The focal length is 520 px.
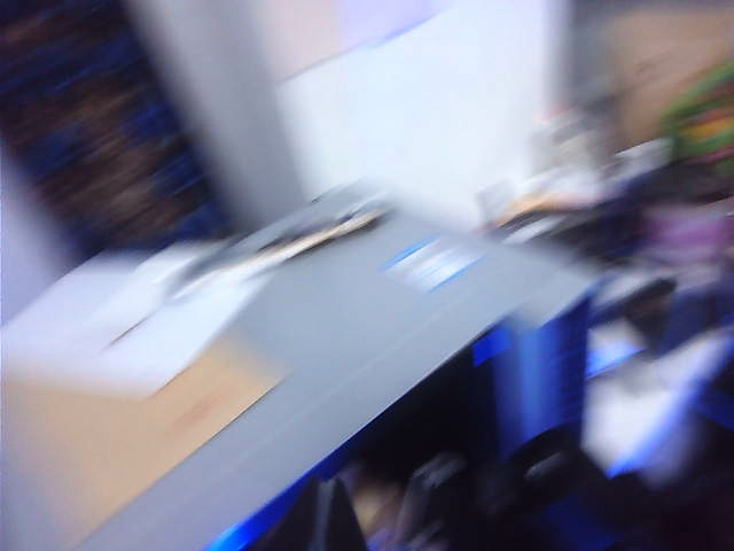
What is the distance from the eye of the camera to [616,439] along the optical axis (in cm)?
58.3

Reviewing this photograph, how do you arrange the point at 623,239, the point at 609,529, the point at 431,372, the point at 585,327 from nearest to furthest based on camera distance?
the point at 609,529 → the point at 431,372 → the point at 585,327 → the point at 623,239

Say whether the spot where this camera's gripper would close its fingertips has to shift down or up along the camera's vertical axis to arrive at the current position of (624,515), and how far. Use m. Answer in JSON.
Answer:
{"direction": "down", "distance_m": 0.085}

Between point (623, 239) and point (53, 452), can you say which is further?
point (623, 239)

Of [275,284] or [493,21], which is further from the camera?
[493,21]

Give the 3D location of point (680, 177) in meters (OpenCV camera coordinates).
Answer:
(0.494, -0.161, 0.851)

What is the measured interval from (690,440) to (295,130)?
748mm

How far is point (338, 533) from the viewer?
0.080 m

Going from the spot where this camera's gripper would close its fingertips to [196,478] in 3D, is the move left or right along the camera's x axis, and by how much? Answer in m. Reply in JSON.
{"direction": "left", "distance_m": 0.099}

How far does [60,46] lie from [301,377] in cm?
48.2

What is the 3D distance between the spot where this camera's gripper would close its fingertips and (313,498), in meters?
0.008

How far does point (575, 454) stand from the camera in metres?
0.296

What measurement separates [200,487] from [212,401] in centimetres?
6.6

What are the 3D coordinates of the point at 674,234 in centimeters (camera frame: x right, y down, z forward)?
(45.0, -6.3, 79.0)

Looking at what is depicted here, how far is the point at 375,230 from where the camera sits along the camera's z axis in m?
0.523

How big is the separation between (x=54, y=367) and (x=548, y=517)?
37.9 cm

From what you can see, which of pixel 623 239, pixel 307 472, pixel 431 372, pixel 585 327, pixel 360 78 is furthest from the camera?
pixel 623 239

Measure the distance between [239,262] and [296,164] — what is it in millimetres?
261

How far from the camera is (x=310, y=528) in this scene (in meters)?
0.082

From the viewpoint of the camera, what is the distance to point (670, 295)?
0.698m

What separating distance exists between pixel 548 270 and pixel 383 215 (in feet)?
0.609

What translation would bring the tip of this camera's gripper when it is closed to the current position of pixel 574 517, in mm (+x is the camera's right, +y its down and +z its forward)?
(111, 86, 176)

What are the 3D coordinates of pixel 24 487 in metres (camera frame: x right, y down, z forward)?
(-0.221, 0.133, 0.327)

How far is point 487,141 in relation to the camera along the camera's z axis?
0.951 meters

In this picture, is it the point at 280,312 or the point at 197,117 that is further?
the point at 197,117

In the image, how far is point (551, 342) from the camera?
0.396 m

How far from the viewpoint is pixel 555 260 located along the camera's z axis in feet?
1.441
